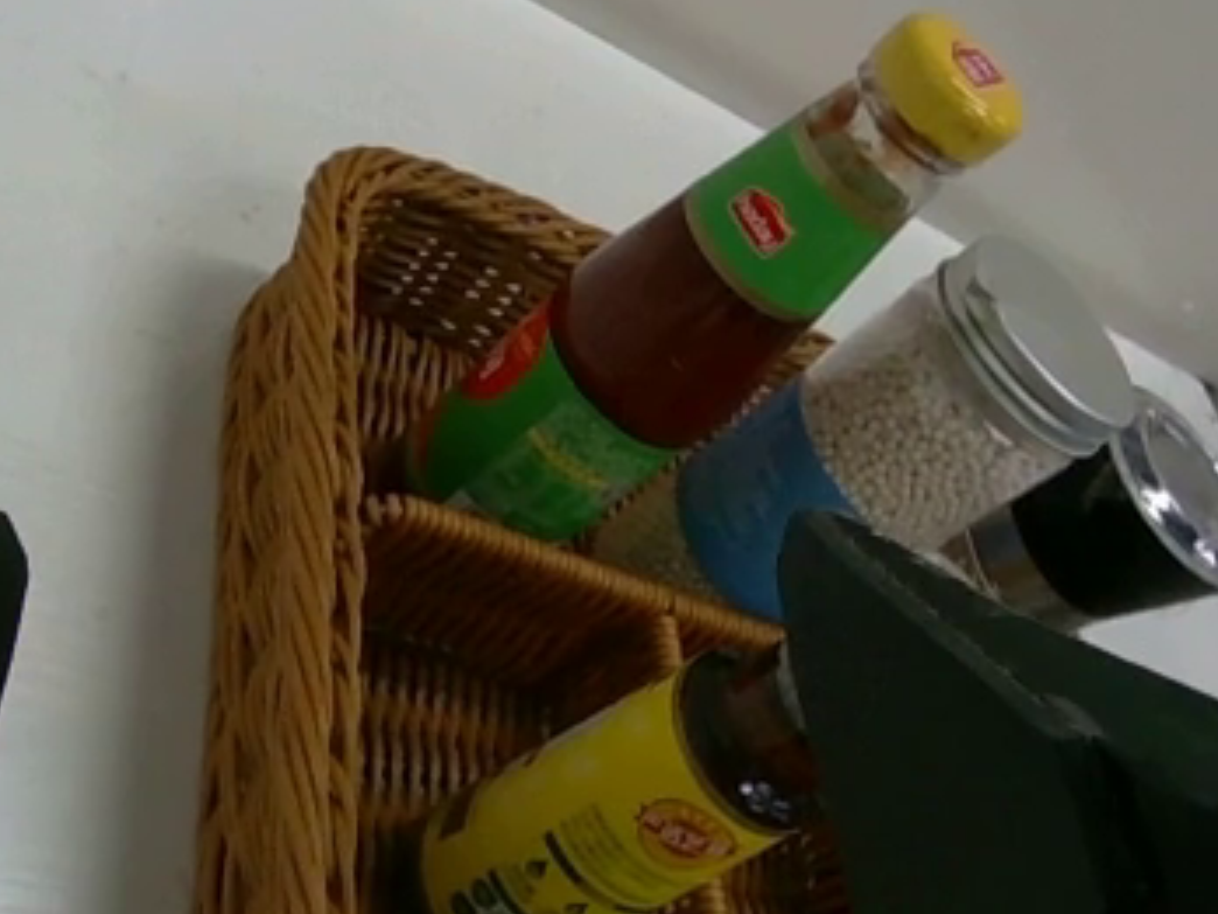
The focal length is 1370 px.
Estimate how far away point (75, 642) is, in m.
0.314
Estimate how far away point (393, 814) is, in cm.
33.1
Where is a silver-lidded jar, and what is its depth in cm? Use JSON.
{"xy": [1142, 527], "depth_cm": 35.9}
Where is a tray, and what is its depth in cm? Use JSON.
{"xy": [404, 642], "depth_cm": 35.2}
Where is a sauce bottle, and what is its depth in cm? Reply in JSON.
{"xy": [652, 344], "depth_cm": 31.1}
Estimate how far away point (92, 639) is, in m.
0.316
